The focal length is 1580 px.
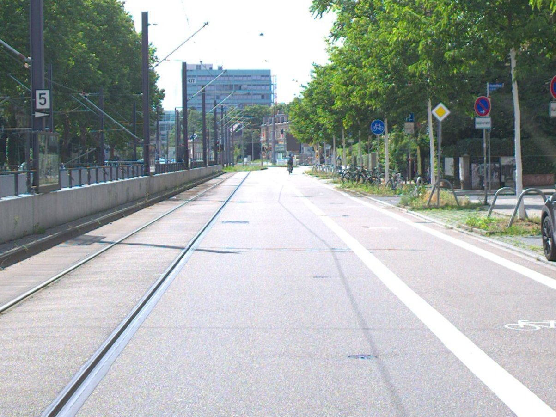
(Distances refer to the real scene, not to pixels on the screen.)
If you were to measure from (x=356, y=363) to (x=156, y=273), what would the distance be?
906 cm

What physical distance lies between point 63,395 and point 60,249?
16480 millimetres

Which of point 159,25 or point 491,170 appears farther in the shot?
point 491,170

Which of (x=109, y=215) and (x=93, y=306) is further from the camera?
(x=109, y=215)

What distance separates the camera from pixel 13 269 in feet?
71.8

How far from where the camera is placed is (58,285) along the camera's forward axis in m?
19.5

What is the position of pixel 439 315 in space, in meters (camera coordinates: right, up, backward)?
(1.59, -1.05, -15.64)

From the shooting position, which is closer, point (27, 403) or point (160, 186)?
point (27, 403)

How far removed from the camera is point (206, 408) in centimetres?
972

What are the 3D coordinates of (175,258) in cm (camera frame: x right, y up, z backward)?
(-155, -75, -2390)

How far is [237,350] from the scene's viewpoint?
1276 centimetres

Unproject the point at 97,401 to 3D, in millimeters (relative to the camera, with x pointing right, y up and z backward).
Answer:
(-1131, -1205, -9941)

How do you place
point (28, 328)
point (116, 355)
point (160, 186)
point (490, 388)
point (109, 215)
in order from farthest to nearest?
point (160, 186), point (109, 215), point (28, 328), point (116, 355), point (490, 388)

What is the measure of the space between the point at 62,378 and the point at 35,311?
494cm

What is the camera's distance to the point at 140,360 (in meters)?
12.0

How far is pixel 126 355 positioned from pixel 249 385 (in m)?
2.01

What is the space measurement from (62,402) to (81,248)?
16.6m

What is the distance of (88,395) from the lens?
10.5 metres

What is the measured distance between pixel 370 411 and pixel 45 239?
58.7 ft

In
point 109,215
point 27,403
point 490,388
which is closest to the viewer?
point 27,403

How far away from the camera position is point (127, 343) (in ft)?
44.3

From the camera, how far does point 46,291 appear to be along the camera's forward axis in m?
18.7

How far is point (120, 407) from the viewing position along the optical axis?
9782mm
